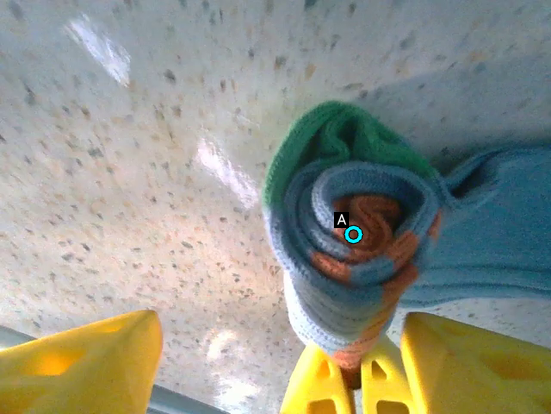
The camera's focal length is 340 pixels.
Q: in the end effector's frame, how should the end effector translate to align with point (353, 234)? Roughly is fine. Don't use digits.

two centimetres to the right / three centimetres up

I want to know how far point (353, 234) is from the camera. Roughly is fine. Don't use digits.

eight centimetres

